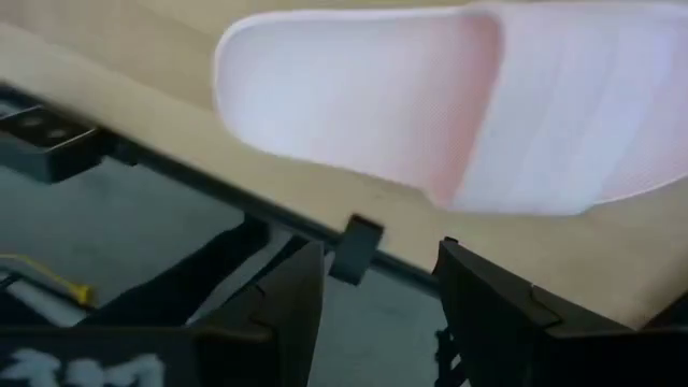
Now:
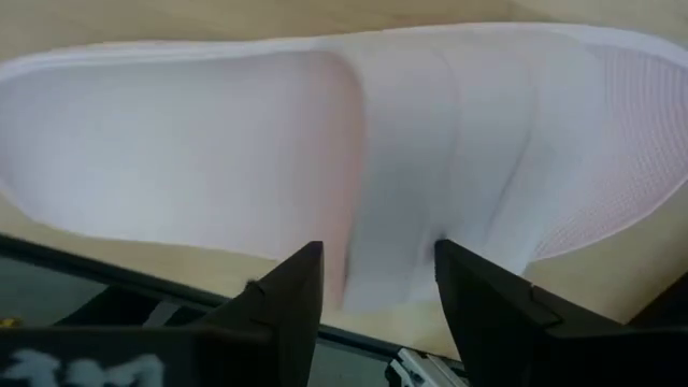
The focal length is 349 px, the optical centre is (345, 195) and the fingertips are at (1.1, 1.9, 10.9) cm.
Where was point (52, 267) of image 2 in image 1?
[206, 192]
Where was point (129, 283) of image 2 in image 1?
[259, 209]
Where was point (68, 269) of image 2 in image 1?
[217, 194]
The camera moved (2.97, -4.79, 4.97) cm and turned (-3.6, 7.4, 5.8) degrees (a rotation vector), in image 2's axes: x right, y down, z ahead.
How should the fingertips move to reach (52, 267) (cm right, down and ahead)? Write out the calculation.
Same point in image 1: (206, 192)
Lens distortion: small
Without the rotation = (206, 192) rotated by (3.6, -7.4, -5.8) degrees = (150, 187)
Shift in x = 150 - 52 = 98 px
Pixels from centre = 150 - 345 = -195 px
Depth = (focal length × move right - pixels from centre × move ahead) / shift = (349 × 2.97 - (-195) × 4.97) / 98 = (1036.53 - (-969.15)) / 98 = 2005.68 / 98 = 20.5 cm
Right of the camera ≈ -17.5 cm
Down from the camera ≈ 4.3 cm
Offset = (right, down, depth) - fingertips = (-17.5, 4.3, 20.5) - (1.1, 1.9, 10.9) = (-18.6, 2.4, 9.6) cm
Would closing now pinch that exact spot? no
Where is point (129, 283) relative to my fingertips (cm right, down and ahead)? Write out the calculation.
Same point in image 1: (259, 209)
Lens distortion: small
Without the rotation = (259, 209) rotated by (3.6, -7.4, -5.8) degrees = (210, 199)
Shift in y = 199 - 283 = -84 px
Pixels from centre = 199 - 195 = 4 px
Depth = (focal length × move down - pixels from centre × move ahead) / shift = (349 × (-4.79) - 4 × 4.97) / (-84) = (-1671.71 - 19.88) / (-84) = -1691.59 / (-84) = 20.1 cm
Right of the camera ≈ -12.6 cm
Down from the camera ≈ 5.1 cm
Offset = (right, down, depth) - fingertips = (-12.6, 5.1, 20.1) - (1.1, 1.9, 10.9) = (-13.7, 3.2, 9.2) cm
Would closing now pinch that exact spot? no
